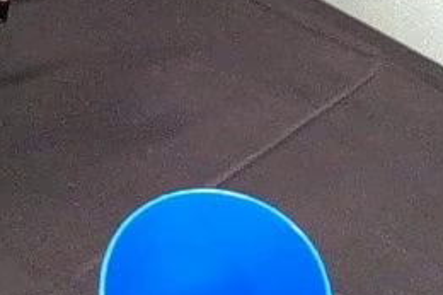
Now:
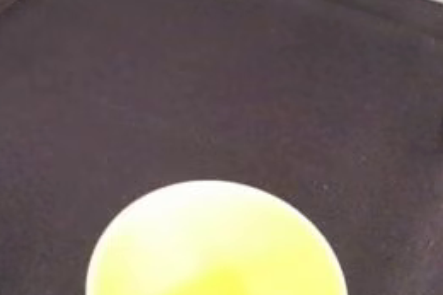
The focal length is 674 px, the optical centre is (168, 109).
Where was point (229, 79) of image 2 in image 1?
out of view
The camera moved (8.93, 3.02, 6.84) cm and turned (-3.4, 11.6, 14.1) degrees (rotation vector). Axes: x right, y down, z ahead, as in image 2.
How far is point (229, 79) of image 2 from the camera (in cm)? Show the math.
Match in image 1: out of view, so can't triangulate
Depth ≈ 34.8 cm
